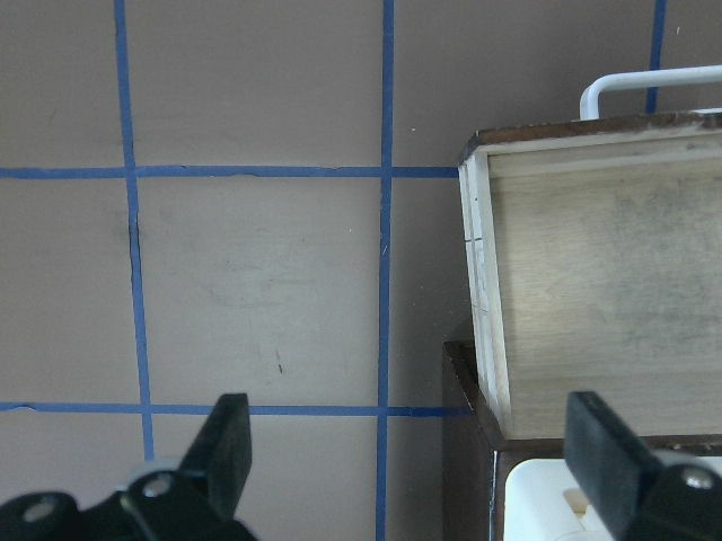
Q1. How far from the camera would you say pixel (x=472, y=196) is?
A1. around 36.2cm

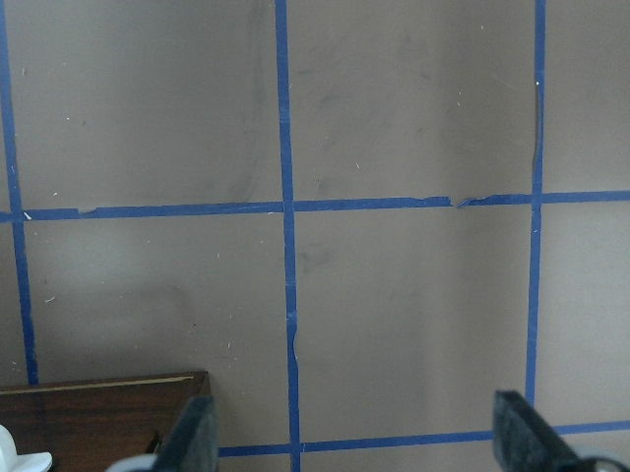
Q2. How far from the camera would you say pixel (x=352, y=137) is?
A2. around 42.1cm

